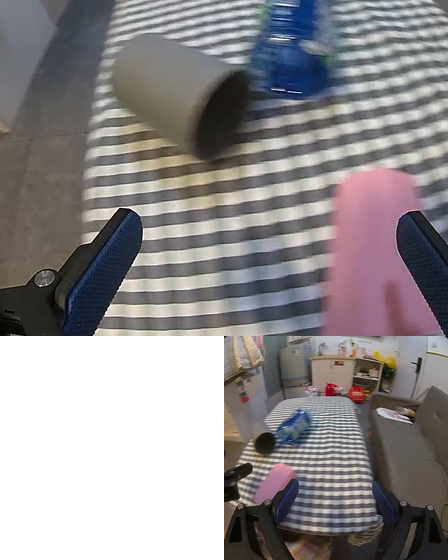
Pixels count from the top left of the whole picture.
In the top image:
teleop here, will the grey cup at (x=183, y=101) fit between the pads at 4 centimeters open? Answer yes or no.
No
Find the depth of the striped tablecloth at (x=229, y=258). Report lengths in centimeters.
19.3 centimeters from the camera.
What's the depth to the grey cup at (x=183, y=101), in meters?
Estimated at 0.185 meters.
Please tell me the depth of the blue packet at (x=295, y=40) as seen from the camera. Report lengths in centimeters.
Around 20.8 centimeters.
